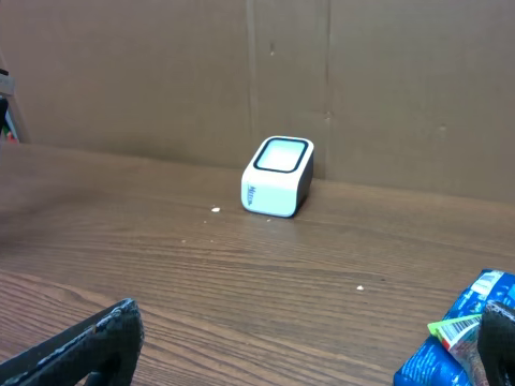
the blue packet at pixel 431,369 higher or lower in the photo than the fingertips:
lower
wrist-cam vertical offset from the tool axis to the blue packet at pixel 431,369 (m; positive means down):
0.164
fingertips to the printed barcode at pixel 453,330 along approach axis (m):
0.133
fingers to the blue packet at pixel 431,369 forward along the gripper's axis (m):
0.114
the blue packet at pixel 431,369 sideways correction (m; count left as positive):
-0.095
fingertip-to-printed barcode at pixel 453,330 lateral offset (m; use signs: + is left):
-0.115
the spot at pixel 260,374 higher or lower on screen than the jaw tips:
lower
